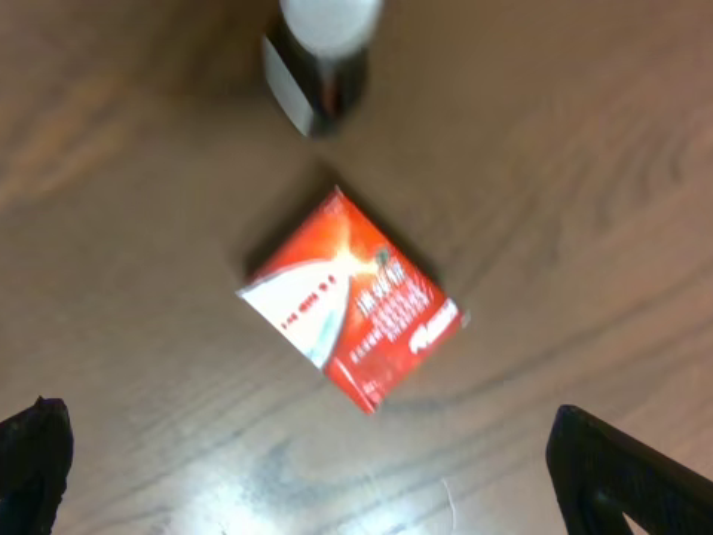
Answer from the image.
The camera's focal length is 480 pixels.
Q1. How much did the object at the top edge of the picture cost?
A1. The photo doesn't show its price, so I can't tell.

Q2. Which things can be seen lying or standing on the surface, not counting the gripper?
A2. red-and-white box, dark object with pale round top

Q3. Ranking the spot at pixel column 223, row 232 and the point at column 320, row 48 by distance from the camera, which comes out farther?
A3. As for the spot at pixel column 223, row 232 and the point at column 320, row 48, the farther away is the spot at pixel column 223, row 232.

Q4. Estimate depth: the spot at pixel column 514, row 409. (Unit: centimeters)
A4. The range from the camera to the spot at pixel column 514, row 409 is 28 cm.

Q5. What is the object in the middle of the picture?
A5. a small red-and-white box

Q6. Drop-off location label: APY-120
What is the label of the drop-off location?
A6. The drop-off location is labelled APY-120.

